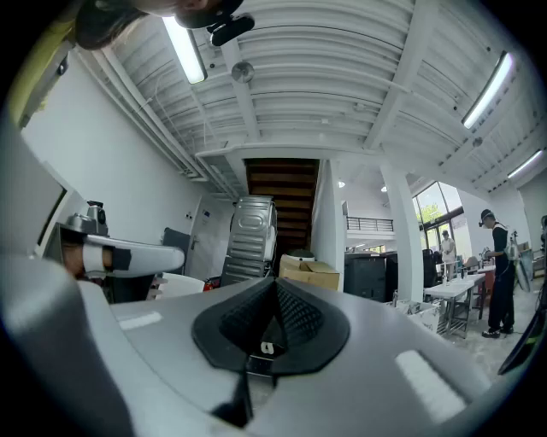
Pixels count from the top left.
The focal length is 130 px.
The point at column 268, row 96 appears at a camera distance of 1193 mm.
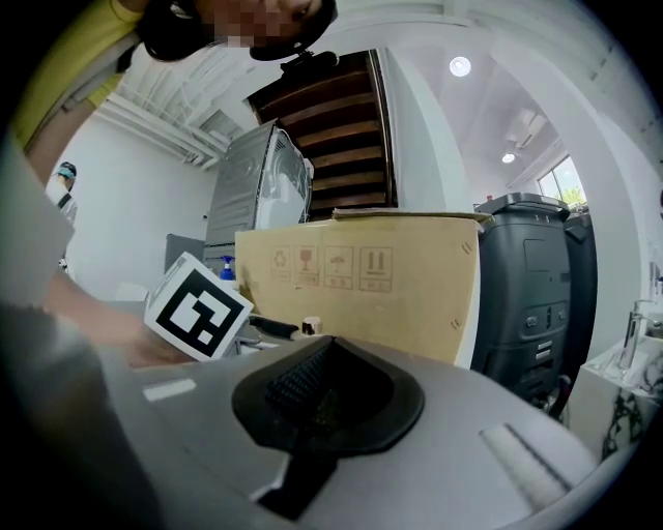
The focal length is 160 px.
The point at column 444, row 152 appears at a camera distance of 415 mm.
